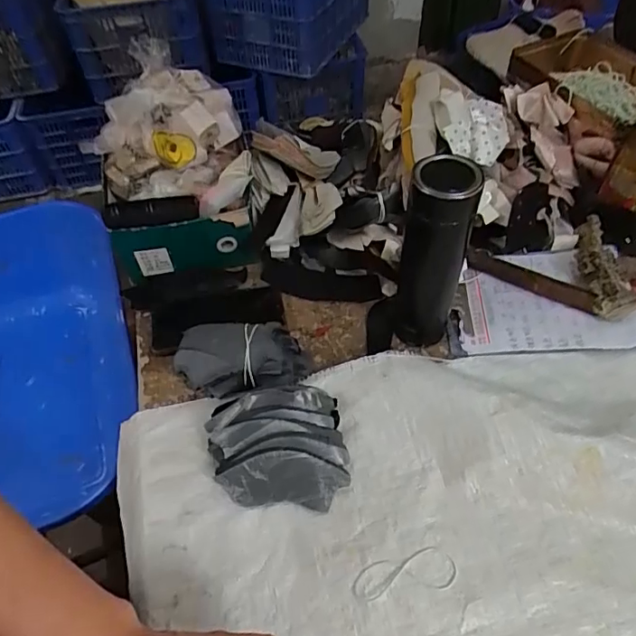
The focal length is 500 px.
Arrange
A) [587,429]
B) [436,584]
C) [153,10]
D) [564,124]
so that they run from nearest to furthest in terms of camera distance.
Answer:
1. [436,584]
2. [587,429]
3. [564,124]
4. [153,10]

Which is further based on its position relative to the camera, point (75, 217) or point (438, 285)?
point (75, 217)

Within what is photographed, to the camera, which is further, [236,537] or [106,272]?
[106,272]

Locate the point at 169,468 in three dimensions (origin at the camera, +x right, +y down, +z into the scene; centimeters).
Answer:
(-15.1, 15.3, 51.3)

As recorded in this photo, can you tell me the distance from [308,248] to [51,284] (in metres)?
0.57

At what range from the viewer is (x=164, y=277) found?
0.67 m

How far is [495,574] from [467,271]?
0.36m

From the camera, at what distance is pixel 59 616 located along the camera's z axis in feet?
0.89

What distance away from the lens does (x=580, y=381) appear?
56.4cm

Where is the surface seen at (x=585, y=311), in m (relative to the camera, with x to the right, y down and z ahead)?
(0.319, -0.008, 0.600)

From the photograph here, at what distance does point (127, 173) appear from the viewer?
67.1 cm

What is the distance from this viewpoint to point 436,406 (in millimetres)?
526

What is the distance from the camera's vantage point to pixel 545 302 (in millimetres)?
621

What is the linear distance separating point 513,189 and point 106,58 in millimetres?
1421

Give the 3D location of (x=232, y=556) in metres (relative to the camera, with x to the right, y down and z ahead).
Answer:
(-0.078, 0.218, 0.461)

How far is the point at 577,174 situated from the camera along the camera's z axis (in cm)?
69.5

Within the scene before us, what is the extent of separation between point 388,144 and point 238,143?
0.22 m

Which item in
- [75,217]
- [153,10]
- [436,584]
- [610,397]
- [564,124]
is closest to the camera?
[436,584]

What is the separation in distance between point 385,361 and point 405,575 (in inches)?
8.43

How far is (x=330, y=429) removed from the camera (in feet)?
1.67

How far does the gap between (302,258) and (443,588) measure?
41.3 centimetres

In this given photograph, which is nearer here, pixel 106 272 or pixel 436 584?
pixel 436 584

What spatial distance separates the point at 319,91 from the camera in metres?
2.06
